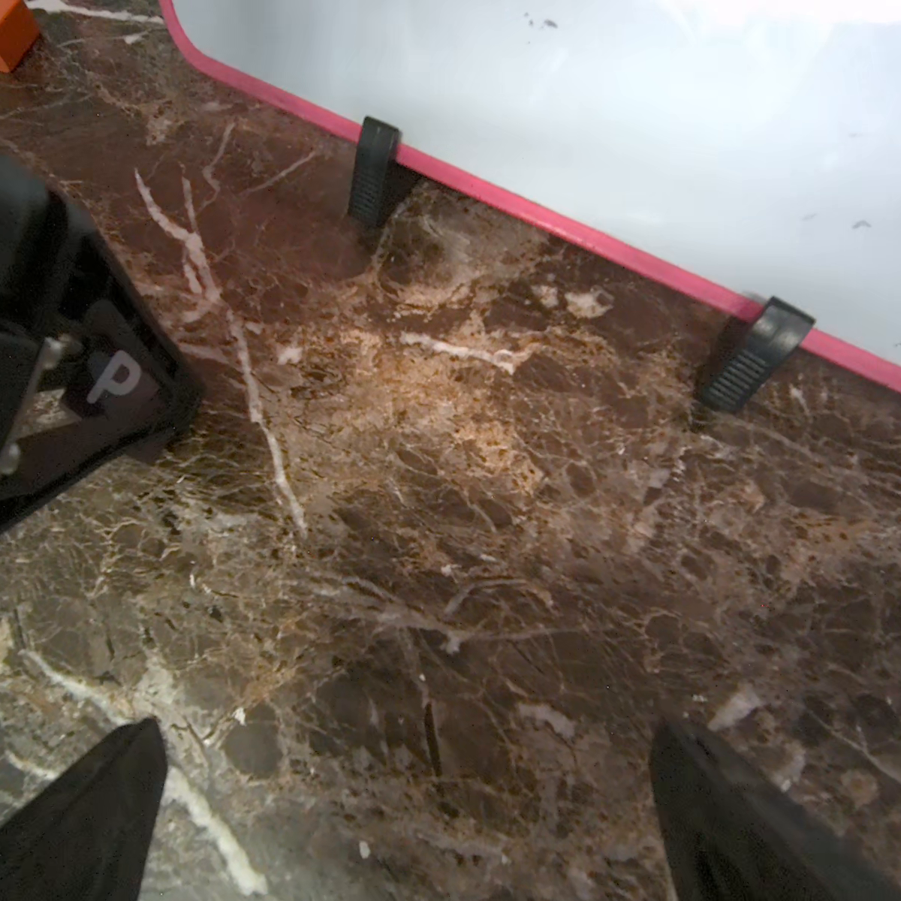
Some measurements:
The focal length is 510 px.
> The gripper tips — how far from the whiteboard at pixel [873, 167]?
About 17.8 centimeters
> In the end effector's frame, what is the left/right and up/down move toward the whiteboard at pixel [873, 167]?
12.3 centimeters to the right / 9.4 centimeters up
